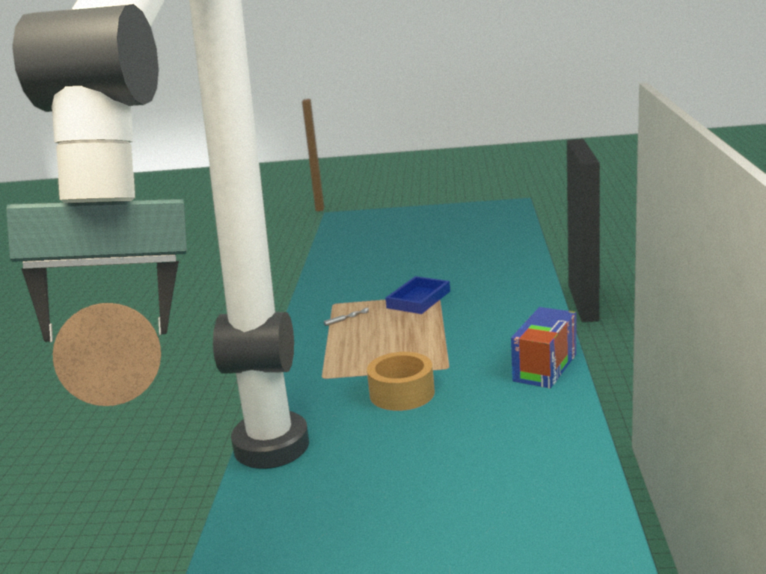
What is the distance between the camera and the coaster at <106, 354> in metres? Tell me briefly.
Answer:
The camera is 0.76 m from the coaster at <106, 354>.
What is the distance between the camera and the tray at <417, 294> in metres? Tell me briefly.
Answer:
The camera is 1.72 m from the tray at <417, 294>.
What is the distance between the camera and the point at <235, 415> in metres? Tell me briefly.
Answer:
The camera is 2.90 m from the point at <235, 415>.
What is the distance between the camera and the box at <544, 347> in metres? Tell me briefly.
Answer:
The camera is 1.32 m from the box at <544, 347>.
